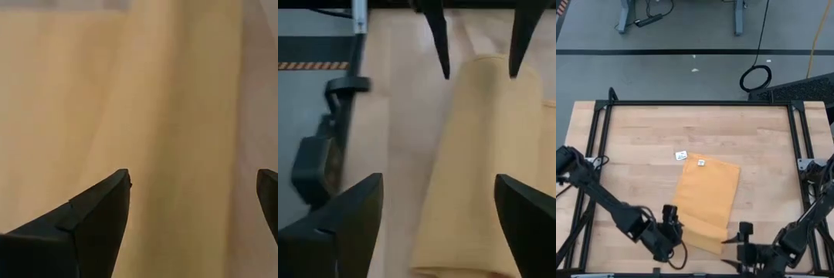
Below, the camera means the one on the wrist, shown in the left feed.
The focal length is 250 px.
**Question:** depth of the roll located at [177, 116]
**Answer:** ~0.196 meters

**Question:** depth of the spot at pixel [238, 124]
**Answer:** ~0.182 meters

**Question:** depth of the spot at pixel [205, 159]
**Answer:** ~0.180 meters

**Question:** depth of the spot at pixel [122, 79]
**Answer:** ~0.216 meters

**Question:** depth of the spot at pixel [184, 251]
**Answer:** ~0.166 meters

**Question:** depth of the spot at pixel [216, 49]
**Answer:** ~0.205 meters

